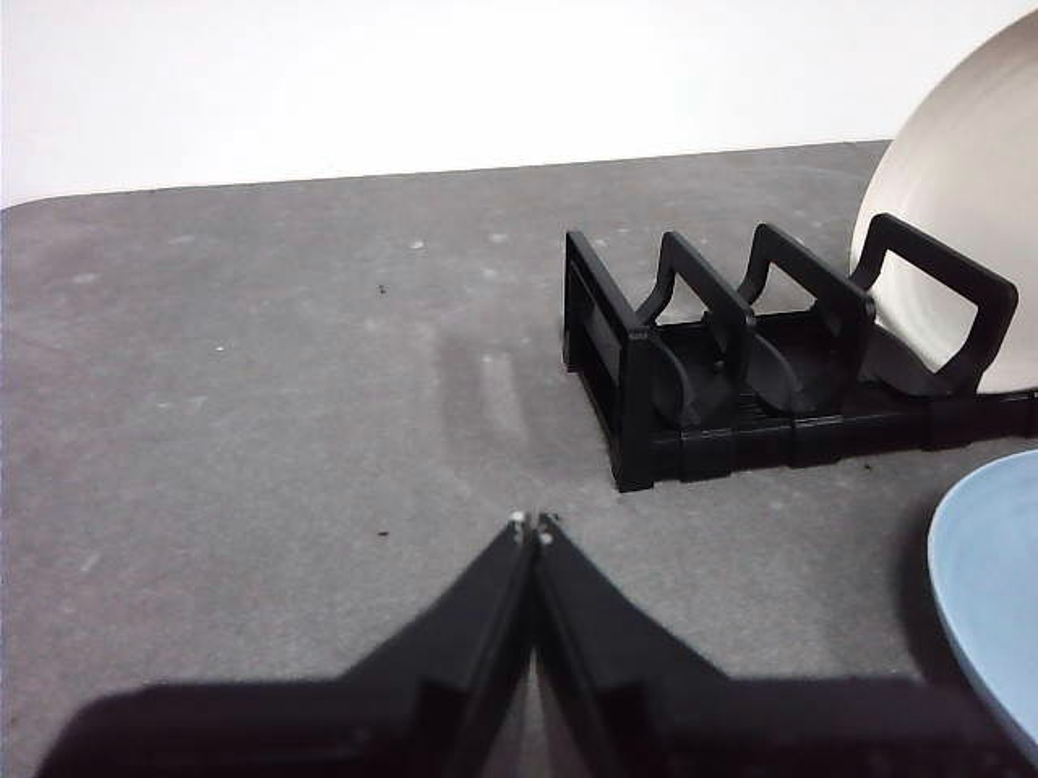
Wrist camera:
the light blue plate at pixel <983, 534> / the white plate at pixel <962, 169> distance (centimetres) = 22.0
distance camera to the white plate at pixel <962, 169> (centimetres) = 40.4
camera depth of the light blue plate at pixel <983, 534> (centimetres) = 28.7
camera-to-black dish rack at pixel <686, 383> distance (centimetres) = 35.4
